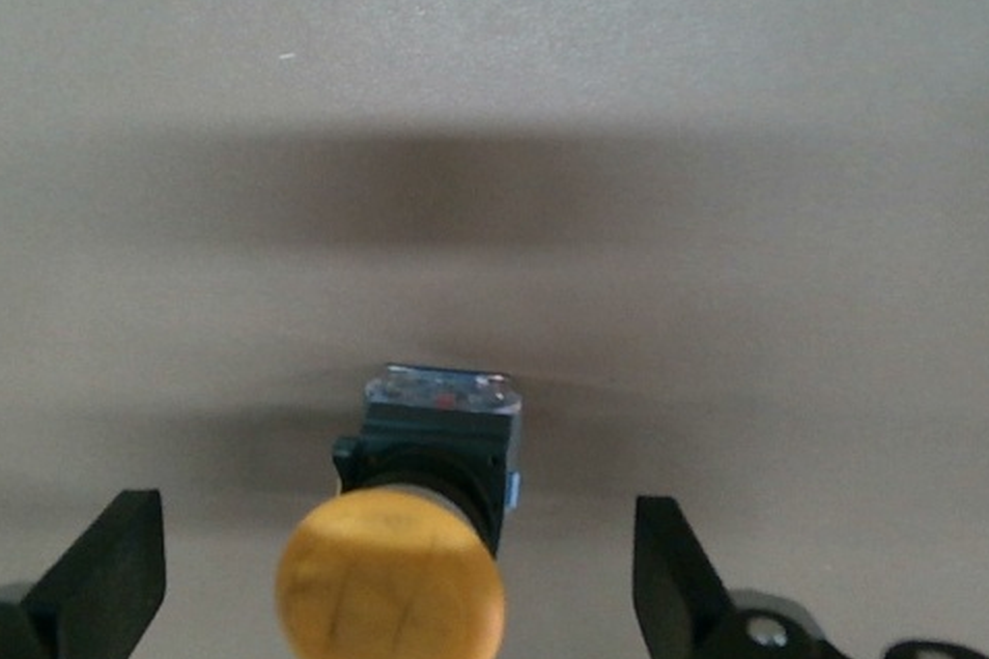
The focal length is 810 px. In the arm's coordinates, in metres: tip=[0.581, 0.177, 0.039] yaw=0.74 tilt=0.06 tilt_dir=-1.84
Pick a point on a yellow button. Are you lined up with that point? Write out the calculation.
Yellow button: pixel (390, 595)
Going straight down, the gripper lands at: (406, 516)
Offset right in the picture ≈ 0.001 m
Offset up in the picture ≈ 0.006 m (as if seen from straight overhead; perspective puts the point's pixel below the landing spot)
Picture right, in the arm's axes = (cos(yaw), sin(yaw)) = (cos(0.74), sin(0.74)) = (0.738, 0.674)
Picture up, in the arm's axes = (-sin(yaw), cos(yaw)) = (-0.674, 0.738)
Move = offset right × picture right + offset up × picture up = 0.001 × (0.738, 0.674) + 0.006 × (-0.674, 0.738) = (-0.003, 0.005) m
Goal = tip + move = (0.581, 0.177) + (-0.003, 0.005) = (0.578, 0.182) m
Distance to move = √((-0.003)² + 0.005²) = 0.006 m
Lined up (within 0.02 m)? 0.006 < 0.02, so yes
